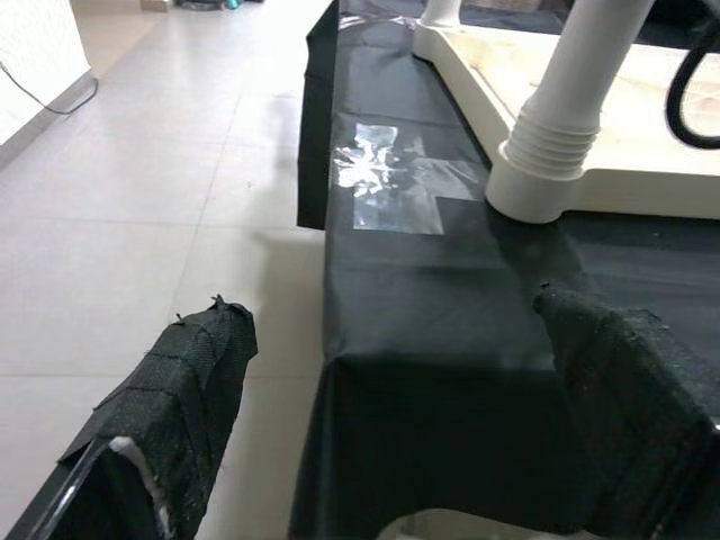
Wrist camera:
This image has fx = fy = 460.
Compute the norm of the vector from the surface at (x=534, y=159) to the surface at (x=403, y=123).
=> 16.0 centimeters
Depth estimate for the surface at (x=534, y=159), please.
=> 27.2 centimeters
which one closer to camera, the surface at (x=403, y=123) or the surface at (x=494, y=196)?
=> The surface at (x=494, y=196)
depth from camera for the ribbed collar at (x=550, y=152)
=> 26.7 centimeters
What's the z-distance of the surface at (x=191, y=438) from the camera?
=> 7.2 centimeters
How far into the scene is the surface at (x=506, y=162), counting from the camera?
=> 28.5 centimeters
